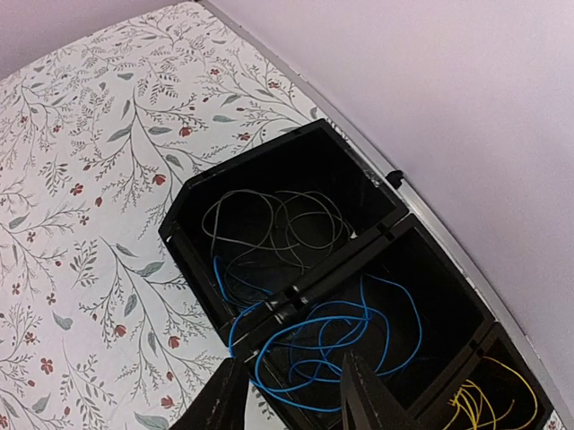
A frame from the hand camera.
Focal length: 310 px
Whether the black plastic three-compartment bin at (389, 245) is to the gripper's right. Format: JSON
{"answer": true}
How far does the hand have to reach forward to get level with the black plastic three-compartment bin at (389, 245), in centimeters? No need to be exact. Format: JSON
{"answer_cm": 13}
